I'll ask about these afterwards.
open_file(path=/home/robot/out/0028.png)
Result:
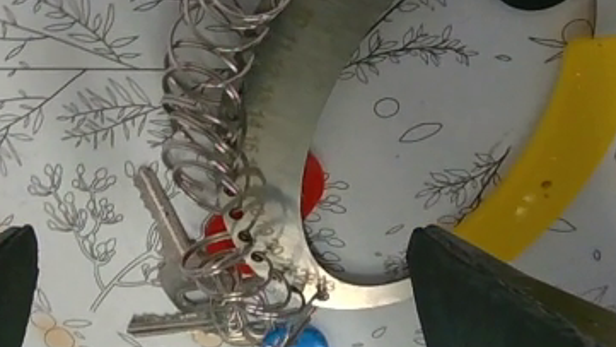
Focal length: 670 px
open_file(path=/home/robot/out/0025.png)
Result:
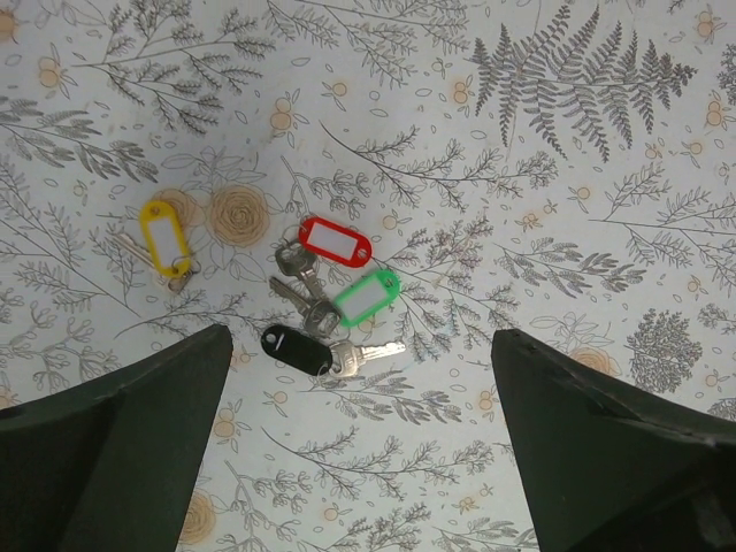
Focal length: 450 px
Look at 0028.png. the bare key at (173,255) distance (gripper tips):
6.6 centimeters
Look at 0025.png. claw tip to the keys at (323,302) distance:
14.3 centimeters
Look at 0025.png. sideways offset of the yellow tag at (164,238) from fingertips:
left 12.3 centimeters
